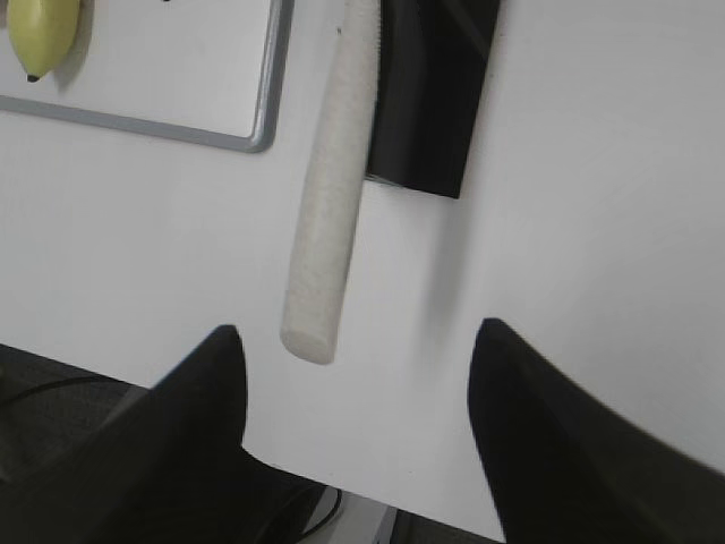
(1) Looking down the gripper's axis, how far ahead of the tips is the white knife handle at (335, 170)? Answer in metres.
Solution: For the fingertips to be even with the white knife handle at (335, 170), the arm must advance 0.078 metres.
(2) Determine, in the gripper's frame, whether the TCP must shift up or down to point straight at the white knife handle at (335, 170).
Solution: In the gripper's frame, pointing straight at the white knife handle at (335, 170) requires the gripper to move up.
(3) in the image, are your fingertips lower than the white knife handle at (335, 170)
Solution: Yes.
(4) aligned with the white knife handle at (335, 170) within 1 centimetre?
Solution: no
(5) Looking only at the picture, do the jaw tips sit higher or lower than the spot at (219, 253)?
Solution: The jaw tips are lower in the picture.
